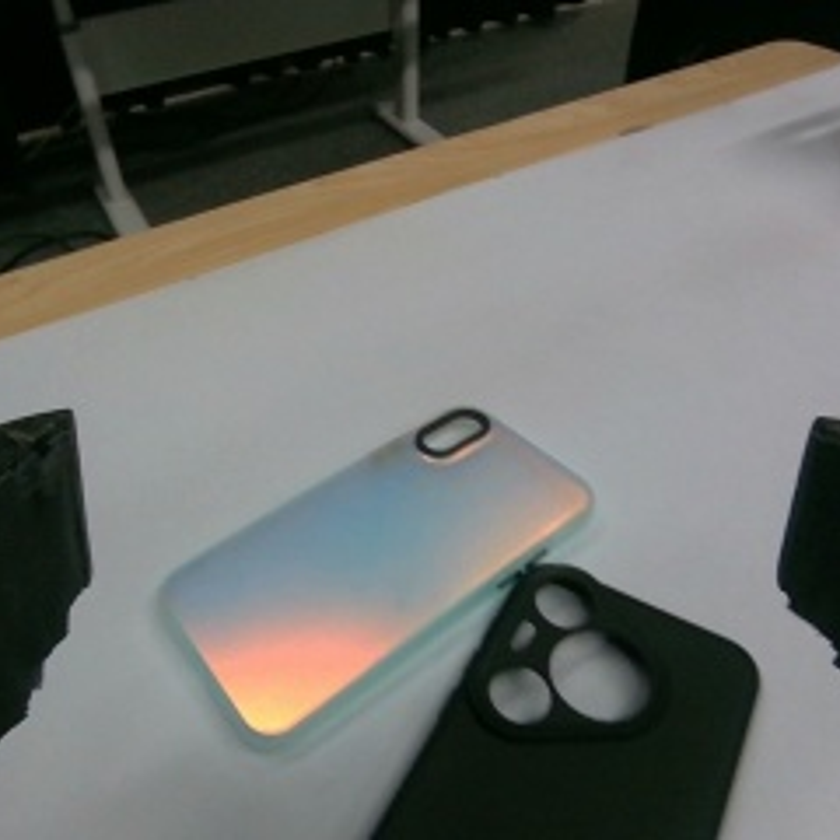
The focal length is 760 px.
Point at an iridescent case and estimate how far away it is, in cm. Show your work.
Position in the image: (376, 586)
Edges: (204, 680), (544, 453)
Apparent span = √((544 - 204)² + (680 - 453)²) = 409 px
Real span ≈ 15.2 cm
Distance = focal length × real span / apparent span = 760 × 15.2 / 409 = 28.2 cm
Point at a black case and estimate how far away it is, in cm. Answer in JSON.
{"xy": [586, 712], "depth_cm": 22.6}
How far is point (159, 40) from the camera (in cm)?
153.9
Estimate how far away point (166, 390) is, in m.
0.338
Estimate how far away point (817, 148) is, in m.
0.477
